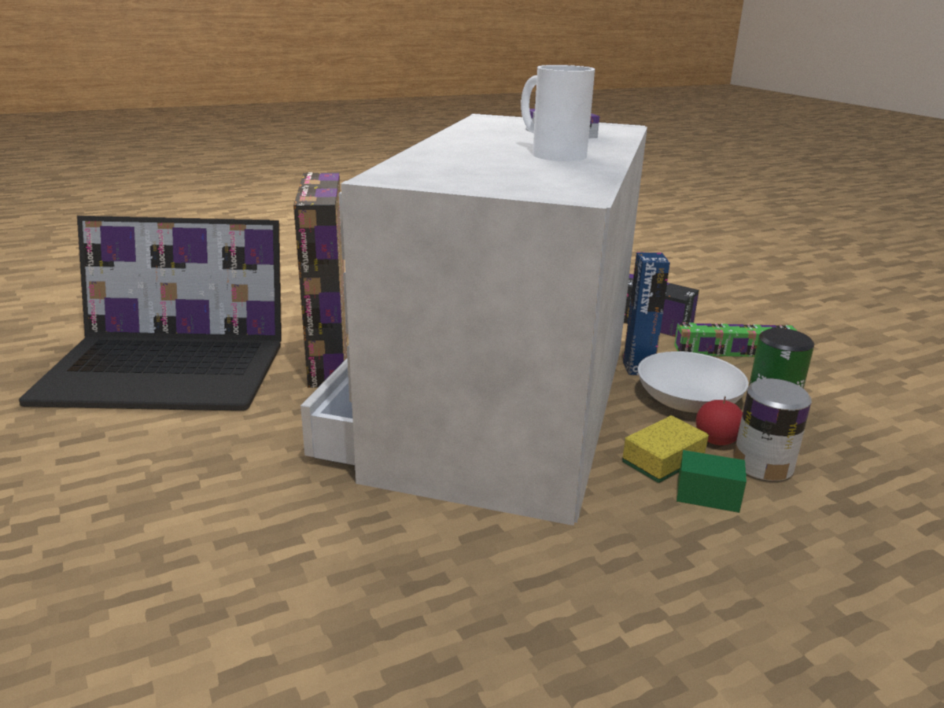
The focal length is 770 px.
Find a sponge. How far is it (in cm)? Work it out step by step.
Location: (662, 448)
Endpoints: (630, 466), (701, 430)
Size in pixels = √((701 - 630)² + (466 - 430)²) = 80 px
True size ≈ 10.5 cm
Depth = focal length × true size / size in pixels = 770 × 10.5 / 80 = 101.1 cm
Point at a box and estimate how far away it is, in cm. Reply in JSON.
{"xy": [645, 308], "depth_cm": 115.5}
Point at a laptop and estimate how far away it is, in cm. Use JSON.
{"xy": [171, 315], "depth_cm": 125.1}
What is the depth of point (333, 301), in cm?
108.7
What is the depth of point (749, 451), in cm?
94.9
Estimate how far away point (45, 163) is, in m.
2.44
